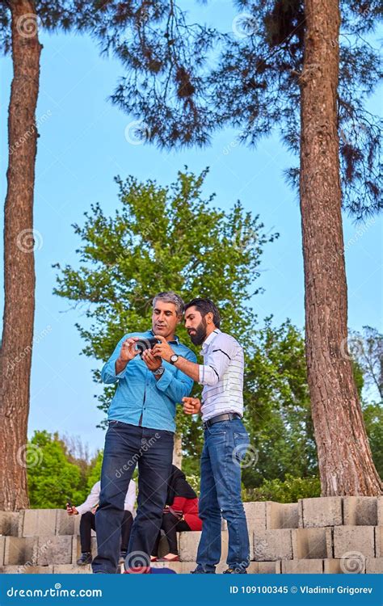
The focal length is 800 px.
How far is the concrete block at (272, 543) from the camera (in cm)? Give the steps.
Endpoints: (253, 545), (291, 545)
Physical span ≈ 28.2 cm
Span in the image = 291 - 253 = 38 px
Depth = focal length · physical span / span in the image = 800 · 28.2 / 38 = 593.7 cm
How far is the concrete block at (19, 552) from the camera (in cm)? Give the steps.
Endpoints: (4, 551), (35, 551)
Physical span ≈ 26.6 cm
Span in the image = 35 - 4 = 31 px
Depth = focal length · physical span / span in the image = 800 · 26.6 / 31 = 686.5 cm
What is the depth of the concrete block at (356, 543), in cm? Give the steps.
Endpoints: (333, 542), (374, 542)
Physical span ≈ 28.7 cm
Span in the image = 374 - 333 = 41 px
Depth = focal length · physical span / span in the image = 800 · 28.7 / 41 = 560.0 cm
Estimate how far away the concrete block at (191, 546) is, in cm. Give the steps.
Endpoints: (189, 532), (189, 562)
Physical span ≈ 22.7 cm
Span in the image = 562 - 532 = 30 px
Depth = focal length · physical span / span in the image = 800 · 22.7 / 30 = 605.3 cm
